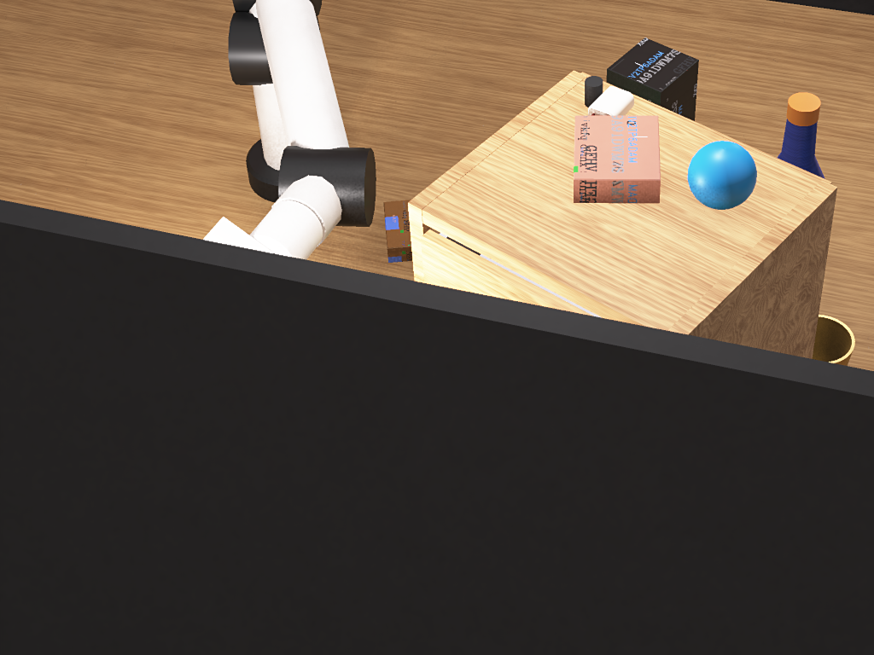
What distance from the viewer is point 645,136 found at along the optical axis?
1446 mm

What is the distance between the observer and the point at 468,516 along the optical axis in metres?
1.153

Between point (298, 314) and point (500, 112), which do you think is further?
point (500, 112)

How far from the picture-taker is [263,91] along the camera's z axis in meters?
1.899

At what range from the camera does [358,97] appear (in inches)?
83.68

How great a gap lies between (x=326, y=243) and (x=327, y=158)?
0.721 feet

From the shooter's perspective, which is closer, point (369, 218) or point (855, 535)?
point (855, 535)

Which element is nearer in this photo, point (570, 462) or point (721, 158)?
point (570, 462)

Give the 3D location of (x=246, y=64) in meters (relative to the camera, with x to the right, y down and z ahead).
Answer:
(-0.209, -0.289, 1.860)

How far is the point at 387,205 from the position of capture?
6.369 feet

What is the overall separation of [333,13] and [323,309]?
1275mm

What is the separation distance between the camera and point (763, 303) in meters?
1.410

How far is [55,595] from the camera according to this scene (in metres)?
1.419

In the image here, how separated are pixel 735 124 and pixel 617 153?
0.657 metres

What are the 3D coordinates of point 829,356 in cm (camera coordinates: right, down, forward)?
(39.7, 3.0, 171.8)

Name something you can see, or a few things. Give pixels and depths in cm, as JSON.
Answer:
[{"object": "ball", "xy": [722, 175], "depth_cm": 137.4}, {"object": "plug", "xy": [612, 103], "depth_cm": 149.5}]

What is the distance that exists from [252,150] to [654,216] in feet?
2.376

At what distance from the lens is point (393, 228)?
1.912 m
